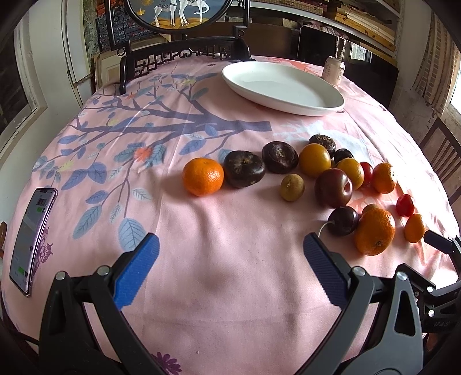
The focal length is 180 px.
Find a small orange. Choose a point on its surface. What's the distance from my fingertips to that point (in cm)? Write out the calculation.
Where the fingertips would meet: at (230, 229), depth: about 13.1 cm
Small orange: at (202, 175), depth: about 14.9 cm
Forward = object depth - fingertip depth = 14.9 - 13.1 = 1.8 cm
Right of the fingertips: about -2.4 cm
Down from the fingertips: about -4.1 cm
Distance = sqrt(forward^2 + right^2 + down^2) = sqrt(1.8^2 + (-2.4)^2 + (-4.1)^2) = 5.1 cm
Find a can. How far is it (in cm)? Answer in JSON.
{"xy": [333, 71], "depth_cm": 38.6}
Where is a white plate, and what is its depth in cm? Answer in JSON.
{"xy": [277, 86], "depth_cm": 33.6}
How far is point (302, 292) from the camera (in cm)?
11.3
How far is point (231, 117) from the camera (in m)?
0.250
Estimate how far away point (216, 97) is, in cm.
28.6
